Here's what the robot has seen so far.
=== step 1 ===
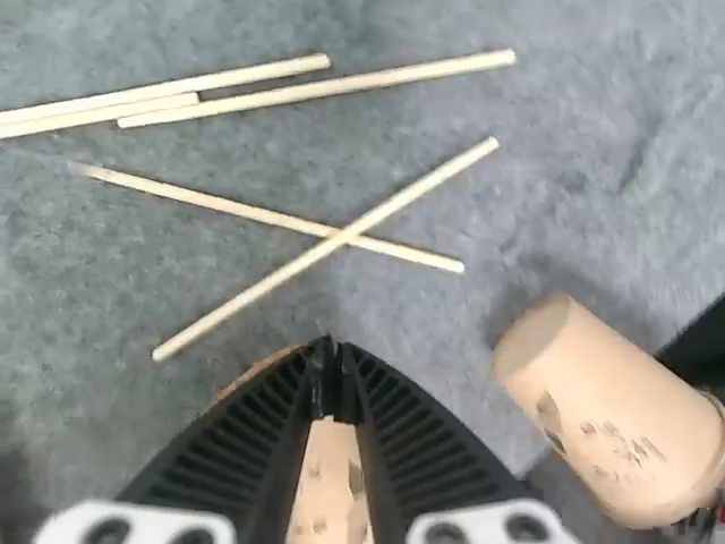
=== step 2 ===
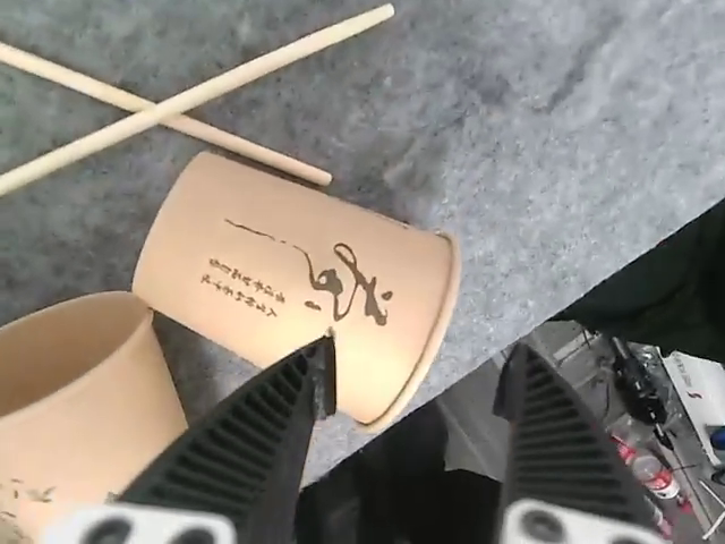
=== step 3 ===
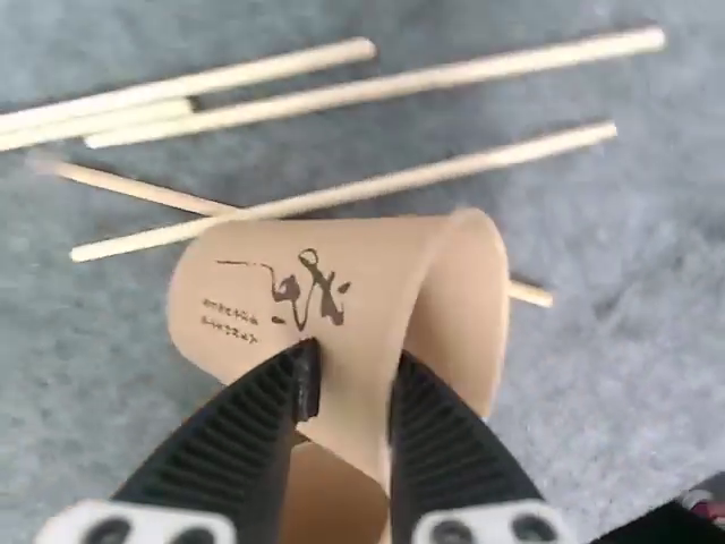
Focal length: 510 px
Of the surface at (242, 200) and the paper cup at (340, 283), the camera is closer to the paper cup at (340, 283).
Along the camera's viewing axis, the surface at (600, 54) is 6.6 inches out.
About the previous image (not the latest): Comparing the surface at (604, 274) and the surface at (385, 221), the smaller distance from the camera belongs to the surface at (385, 221).
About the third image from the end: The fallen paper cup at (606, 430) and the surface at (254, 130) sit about 8.3 inches from each other.
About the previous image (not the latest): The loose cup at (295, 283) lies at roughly 5.6 inches from the camera.
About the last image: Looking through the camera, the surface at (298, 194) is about 7.3 inches away.
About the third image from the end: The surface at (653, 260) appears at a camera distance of 11.1 inches.
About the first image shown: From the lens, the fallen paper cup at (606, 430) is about 8.6 inches away.
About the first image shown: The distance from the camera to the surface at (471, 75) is 10.3 inches.
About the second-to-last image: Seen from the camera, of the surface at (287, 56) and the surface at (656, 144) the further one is the surface at (656, 144).
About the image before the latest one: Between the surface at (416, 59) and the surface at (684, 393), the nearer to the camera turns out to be the surface at (416, 59).
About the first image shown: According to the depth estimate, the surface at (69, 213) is 9.5 inches from the camera.
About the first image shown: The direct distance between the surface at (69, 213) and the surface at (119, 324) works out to 2.3 inches.
